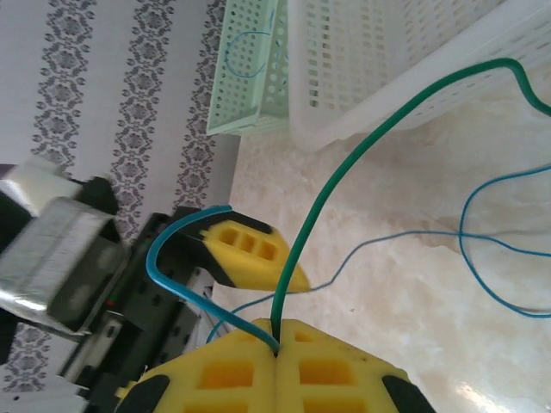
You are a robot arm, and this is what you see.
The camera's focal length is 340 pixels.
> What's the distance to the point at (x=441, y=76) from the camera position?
~16.0 cm
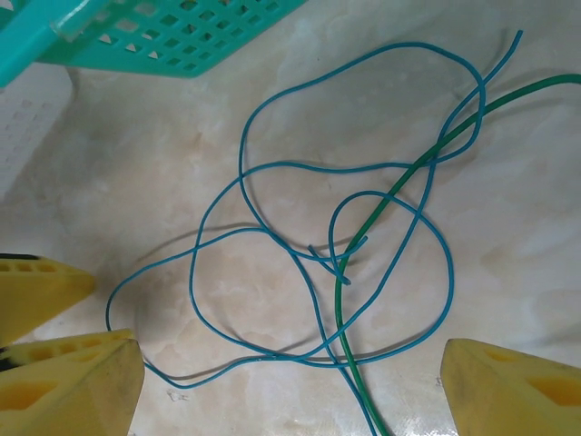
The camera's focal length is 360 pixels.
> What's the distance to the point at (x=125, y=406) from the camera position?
~8.6 cm
